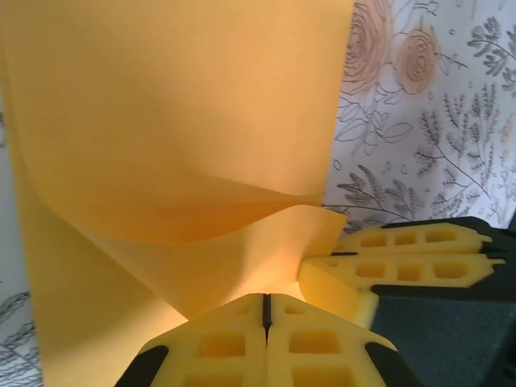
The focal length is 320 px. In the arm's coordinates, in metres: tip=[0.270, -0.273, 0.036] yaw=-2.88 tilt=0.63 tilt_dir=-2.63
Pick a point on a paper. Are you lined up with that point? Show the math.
Paper: at (178, 121)
Going straight down, the gripper lands at: (238, 283)
Offset right in the image ≈ -0.014 m
Offset up in the image ≈ 0.055 m
Image right, in the arm's axes = (cos(yaw), sin(yaw)) = (cos(-2.88), sin(-2.88)) = (-0.966, -0.259)
Image up, in the arm's axes = (-sin(yaw), cos(yaw)) = (0.259, -0.966)
Move = offset right · image right + offset up · image up = -0.014 · (-0.966, -0.259) + 0.055 · (0.259, -0.966) = (0.028, -0.050) m
New position = tip + move = (0.270, -0.273) + (0.028, -0.050) = (0.298, -0.323) m
Distance to move = √(0.028² + (-0.050)²) = 0.057 m
Lined up (within 0.02 m)? 0.057 ≥ 0.02, so no
